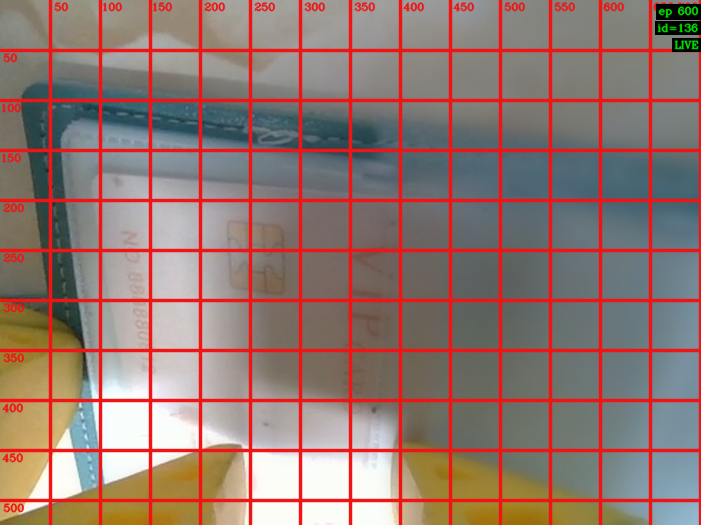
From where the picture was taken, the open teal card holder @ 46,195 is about 91 millimetres away.
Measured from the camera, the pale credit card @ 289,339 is 88 millimetres away.
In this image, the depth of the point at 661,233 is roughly 76 millimetres.
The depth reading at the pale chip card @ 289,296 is 85 millimetres.
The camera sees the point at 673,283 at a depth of 78 millimetres.
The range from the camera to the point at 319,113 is 80 millimetres.
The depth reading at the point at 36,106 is 88 millimetres.
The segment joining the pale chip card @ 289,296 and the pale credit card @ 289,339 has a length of 8 millimetres.
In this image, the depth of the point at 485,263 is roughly 79 millimetres.
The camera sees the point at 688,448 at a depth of 88 millimetres.
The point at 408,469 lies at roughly 81 millimetres from the camera.
